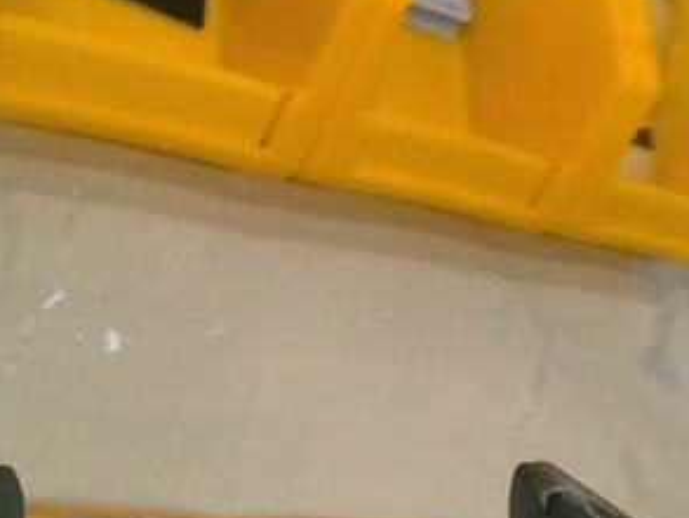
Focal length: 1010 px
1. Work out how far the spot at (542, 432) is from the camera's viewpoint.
~404 mm.
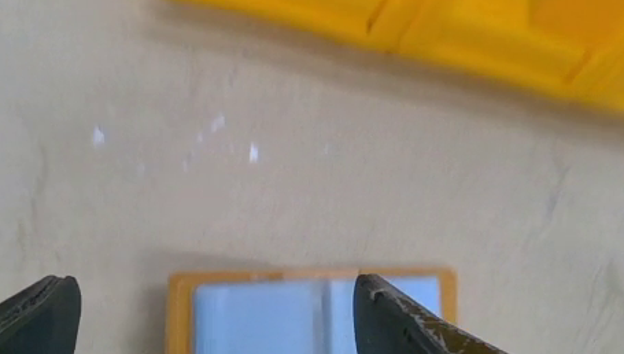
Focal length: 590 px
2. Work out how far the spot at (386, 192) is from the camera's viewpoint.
~306 mm.
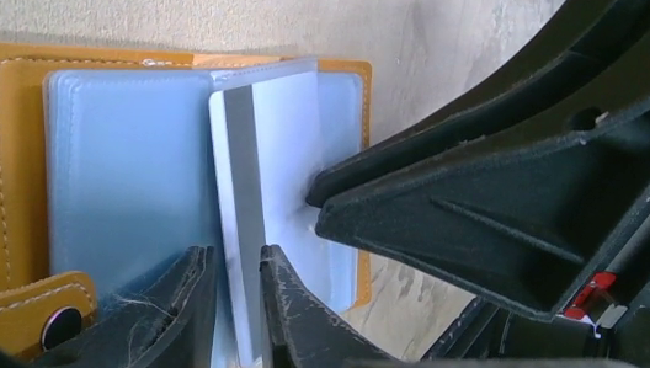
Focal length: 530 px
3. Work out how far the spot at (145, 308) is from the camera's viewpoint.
~92 mm.
